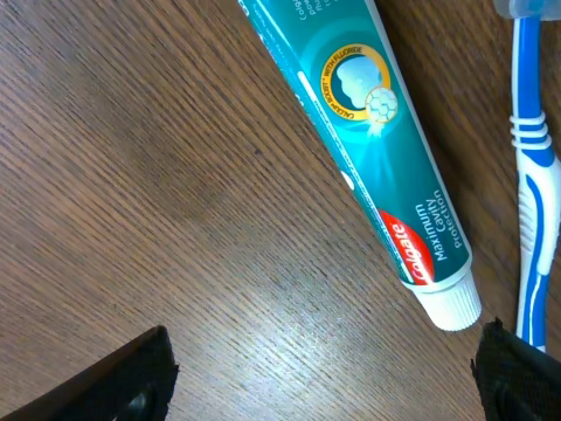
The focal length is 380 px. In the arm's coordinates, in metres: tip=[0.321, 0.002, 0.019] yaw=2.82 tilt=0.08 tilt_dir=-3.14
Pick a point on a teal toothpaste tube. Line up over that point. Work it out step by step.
Teal toothpaste tube: at (361, 129)
Going straight down, the gripper lands at: (318, 275)
Offset right in the picture: about 0.009 m
Offset up in the picture: about 0.052 m
Picture right, in the arm's axes = (cos(yaw), sin(yaw)) = (cos(2.82), sin(2.82)) = (-0.949, 0.316)
Picture up, in the arm's axes = (-sin(yaw), cos(yaw)) = (-0.316, -0.949)
Move = offset right * picture right + offset up * picture up = 0.009 * (-0.949, 0.316) + 0.052 * (-0.316, -0.949) = (-0.025, -0.047) m
Goal = tip + move = (0.321, 0.002) + (-0.025, -0.047) = (0.296, -0.045) m
Distance to move = sqrt((-0.025)^2 + (-0.047)^2) = 0.053 m
Lined up to begin with (within 0.02 m)? 0.053 >= 0.02, so no
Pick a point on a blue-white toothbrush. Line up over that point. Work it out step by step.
Blue-white toothbrush: at (534, 186)
Going straight down, the gripper lands at: (318, 275)
Offset right in the picture: about 0.059 m
Offset up in the picture: about 0.034 m
Picture right, in the arm's axes = (cos(yaw), sin(yaw)) = (cos(2.82), sin(2.82)) = (-0.949, 0.316)
Picture up, in the arm's axes = (-sin(yaw), cos(yaw)) = (-0.316, -0.949)
Move = offset right * picture right + offset up * picture up = 0.059 * (-0.949, 0.316) + 0.034 * (-0.316, -0.949) = (-0.067, -0.014) m
Goal = tip + move = (0.321, 0.002) + (-0.067, -0.014) = (0.254, -0.012) m
Distance to move = sqrt((-0.067)^2 + (-0.014)^2) = 0.068 m
Lined up to begin with (within 0.02 m)? 0.068 >= 0.02, so no
